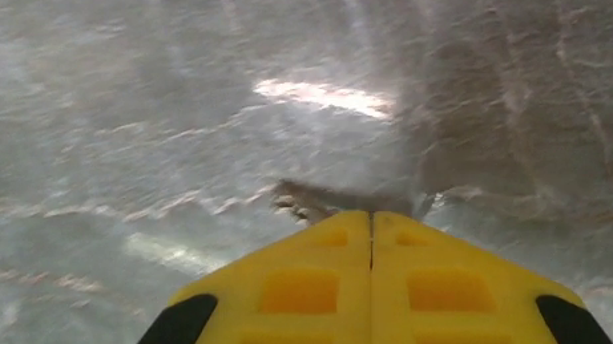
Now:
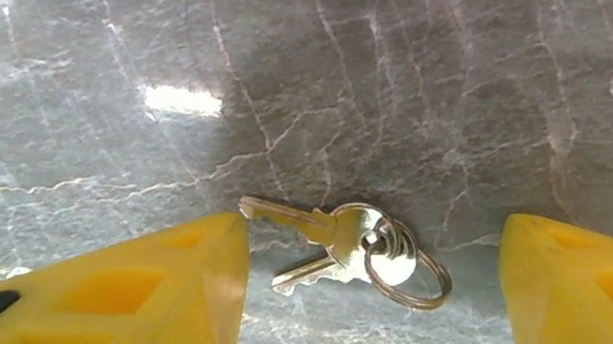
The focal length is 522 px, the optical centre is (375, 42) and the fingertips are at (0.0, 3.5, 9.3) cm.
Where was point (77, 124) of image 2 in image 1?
[131, 78]
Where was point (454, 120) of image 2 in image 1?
[420, 78]
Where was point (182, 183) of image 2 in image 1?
[207, 130]
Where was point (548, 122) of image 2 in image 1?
[503, 82]
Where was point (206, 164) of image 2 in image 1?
[224, 114]
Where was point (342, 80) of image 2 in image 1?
[325, 42]
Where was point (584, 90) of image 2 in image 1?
[533, 52]
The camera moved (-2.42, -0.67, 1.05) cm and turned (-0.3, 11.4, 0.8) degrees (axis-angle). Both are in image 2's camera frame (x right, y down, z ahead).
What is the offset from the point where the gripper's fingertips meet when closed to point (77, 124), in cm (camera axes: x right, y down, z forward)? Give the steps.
In image 1: (131, 78)
Lens distortion: small
Without the rotation = (131, 78) rotated by (0.3, -11.4, -0.8) degrees = (-10, 84)
Shift in x = -10 - 77 = -87 px
Pixels from centre = -10 - 375 = -385 px
Depth = (focal length · move right - pixels from centre · move ahead) / shift = (522 · (-2.42) - (-385) · 1.05) / (-87) = (-1263.24 - (-404.25)) / (-87) = -858.99 / (-87) = 9.9 cm
Right of the camera = (x - centre x) · depth / focal length = (77 - 375) · 9.9 / 522 = -5.7 cm
Down from the camera = (y - centre y) · depth / focal length = (124 - 42) · 9.9 / 522 = 1.6 cm
Offset = (right, down, depth) - fingertips = (-5.7, 1.6, 9.9) - (0.0, 3.5, 9.3) = (-5.7, -1.9, 0.6) cm
If I closed now, would that point be between the fingertips? no
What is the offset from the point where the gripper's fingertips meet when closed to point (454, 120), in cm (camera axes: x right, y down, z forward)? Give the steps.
In image 1: (420, 78)
Lens distortion: small
Without the rotation = (420, 78) rotated by (0.3, -11.4, -0.8) degrees = (316, 75)
Shift in x = 316 - 454 = -138 px
Pixels from centre = 316 - 375 = -59 px
Depth = (focal length · move right - pixels from centre · move ahead) / shift = (522 · (-2.42) - (-59) · 1.05) / (-138) = (-1263.24 - (-61.95)) / (-138) = -1201.29 / (-138) = 8.7 cm
Right of the camera = (x - centre x) · depth / focal length = (454 - 375) · 8.7 / 522 = 1.3 cm
Down from the camera = (y - centre y) · depth / focal length = (120 - 42) · 8.7 / 522 = 1.3 cm
Offset = (right, down, depth) - fingertips = (1.3, 1.3, 8.7) - (0.0, 3.5, 9.3) = (1.3, -2.2, -0.6) cm
If I closed now, would that point be between the fingertips? no
